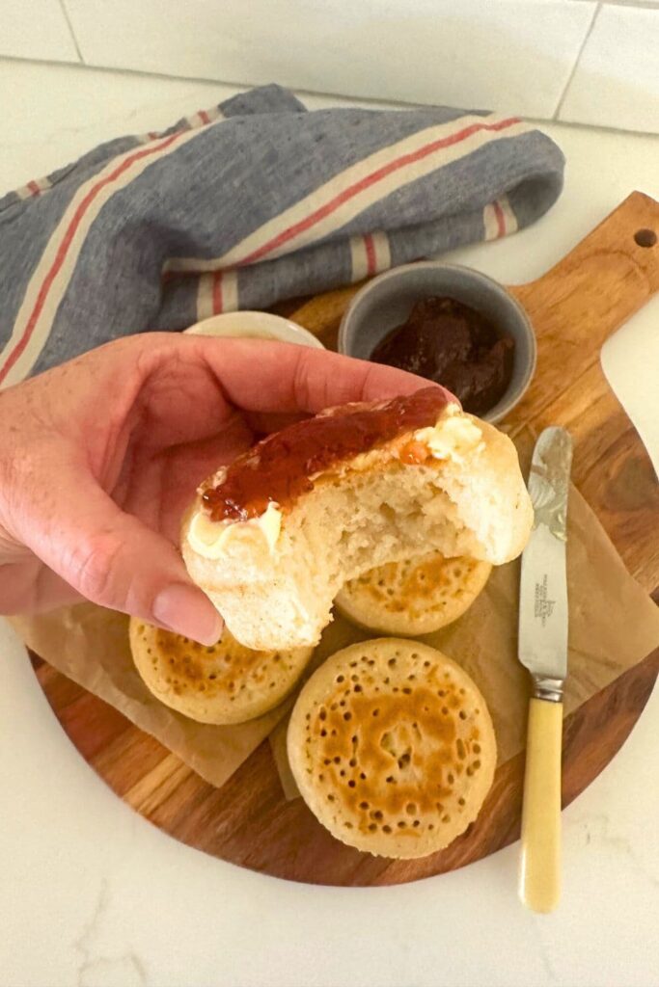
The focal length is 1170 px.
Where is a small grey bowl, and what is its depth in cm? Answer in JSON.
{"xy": [440, 282], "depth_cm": 50.3}
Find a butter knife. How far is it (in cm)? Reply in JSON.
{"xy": [545, 664], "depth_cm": 46.7}
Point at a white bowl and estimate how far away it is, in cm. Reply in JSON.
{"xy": [255, 328], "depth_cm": 50.0}
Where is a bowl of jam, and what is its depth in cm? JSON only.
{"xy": [446, 333], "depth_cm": 49.0}
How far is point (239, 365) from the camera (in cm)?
45.5
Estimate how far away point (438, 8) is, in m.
0.52
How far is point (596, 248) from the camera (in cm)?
53.8
